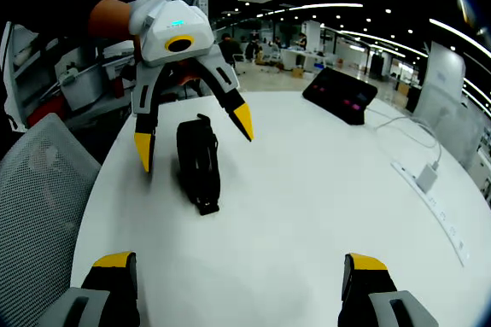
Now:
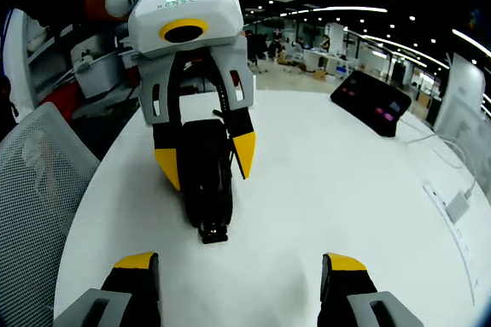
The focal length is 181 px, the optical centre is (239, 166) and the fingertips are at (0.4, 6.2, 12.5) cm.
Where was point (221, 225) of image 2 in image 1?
[213, 199]
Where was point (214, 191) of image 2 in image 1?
[206, 171]
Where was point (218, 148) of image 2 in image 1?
[206, 138]
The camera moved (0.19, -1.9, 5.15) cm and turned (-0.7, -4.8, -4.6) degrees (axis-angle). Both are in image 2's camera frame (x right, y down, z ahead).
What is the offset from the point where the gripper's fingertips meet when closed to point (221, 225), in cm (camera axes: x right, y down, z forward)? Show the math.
Same point in image 1: (213, 199)
Lens distortion: small
Without the rotation = (213, 199) rotated by (0.7, 4.8, 4.6) degrees = (226, 195)
Parallax in y = 195 - 225 = -30 px
Pixels from centre = 195 - 166 = 29 px
Depth = (focal length * move down - pixels from centre * move ahead) / parallax = (181 * (-1.9) - 29 * 5.15) / (-30) = (-343.9 - 149.35) / (-30) = -493.25 / (-30) = 16.4 cm
Right of the camera ≈ -1.7 cm
Down from the camera ≈ 5.6 cm
Offset = (right, down, depth) - fingertips = (-1.7, 5.6, 16.4) - (0.4, 6.2, 12.5) = (-2.1, -0.6, 3.9) cm
Between the fingers? no
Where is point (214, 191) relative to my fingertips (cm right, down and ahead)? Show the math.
Same point in image 1: (206, 171)
Lens distortion: small
Without the rotation = (206, 171) rotated by (0.7, 4.8, 4.6) degrees = (221, 167)
Parallax in y = 167 - 191 = -24 px
Pixels from centre = 167 - 166 = 1 px
Depth = (focal length * move down - pixels from centre * move ahead) / parallax = (181 * (-1.9) - 1 * 5.15) / (-24) = (-343.9 - 5.15) / (-24) = -349.05 / (-24) = 14.5 cm
Right of the camera = (x - centre x) * depth / focal length = (214 - 239) * 14.5 / 181 = -2.0 cm
Down from the camera = (y - centre y) * depth / focal length = (191 - 166) * 14.5 / 181 = 2.0 cm
Offset = (right, down, depth) - fingertips = (-2.0, 2.0, 14.5) - (0.4, 6.2, 12.5) = (-2.4, -4.2, 2.0) cm
Between the fingers? no
